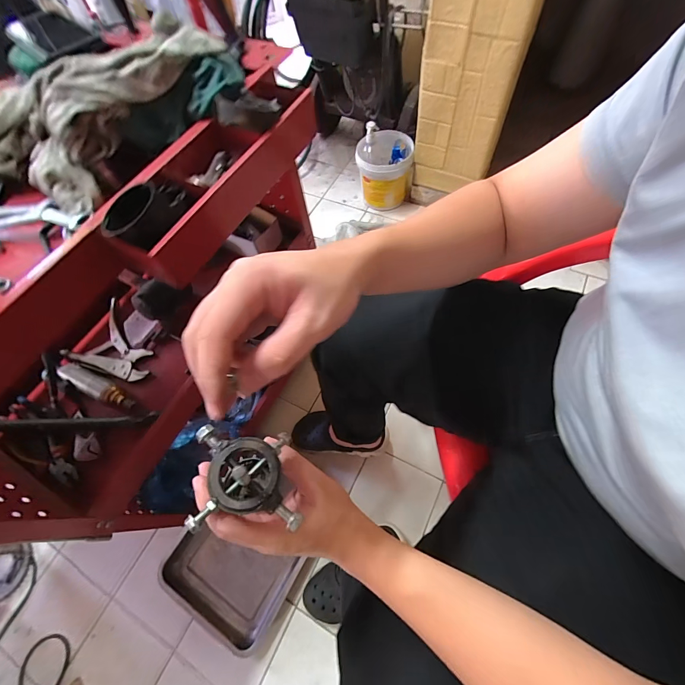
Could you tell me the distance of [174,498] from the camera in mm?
703

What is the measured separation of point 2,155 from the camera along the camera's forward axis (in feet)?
1.32

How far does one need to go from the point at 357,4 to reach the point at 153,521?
1236 millimetres

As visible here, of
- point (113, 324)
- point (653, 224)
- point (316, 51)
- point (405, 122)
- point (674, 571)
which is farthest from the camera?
point (405, 122)

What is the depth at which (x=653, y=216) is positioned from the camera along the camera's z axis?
8.18 inches

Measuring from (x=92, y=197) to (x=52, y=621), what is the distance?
943 mm

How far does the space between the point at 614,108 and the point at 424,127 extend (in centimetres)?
91.2

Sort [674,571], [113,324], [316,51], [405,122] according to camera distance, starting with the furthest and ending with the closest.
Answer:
[405,122]
[316,51]
[113,324]
[674,571]

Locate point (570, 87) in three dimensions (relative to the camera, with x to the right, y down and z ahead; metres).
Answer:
(0.922, -1.032, 1.337)

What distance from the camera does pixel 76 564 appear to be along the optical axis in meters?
0.79

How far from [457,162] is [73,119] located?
100.1 cm

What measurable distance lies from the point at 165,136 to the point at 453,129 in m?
0.85

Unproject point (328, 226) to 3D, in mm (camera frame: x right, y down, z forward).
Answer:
(-57, -475, 1351)

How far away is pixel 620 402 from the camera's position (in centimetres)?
23.3

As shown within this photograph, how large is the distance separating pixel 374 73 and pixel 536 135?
851mm

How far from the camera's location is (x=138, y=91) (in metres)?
0.37

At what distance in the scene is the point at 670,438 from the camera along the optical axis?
0.20 metres

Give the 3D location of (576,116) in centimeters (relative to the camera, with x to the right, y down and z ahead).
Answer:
(102.5, -98.8, 144.5)

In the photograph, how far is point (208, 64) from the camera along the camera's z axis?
376 mm

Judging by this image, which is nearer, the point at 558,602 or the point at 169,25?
the point at 558,602

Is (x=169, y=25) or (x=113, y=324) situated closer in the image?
(x=169, y=25)

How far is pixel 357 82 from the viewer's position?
108.5 cm

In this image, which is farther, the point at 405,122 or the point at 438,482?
the point at 405,122
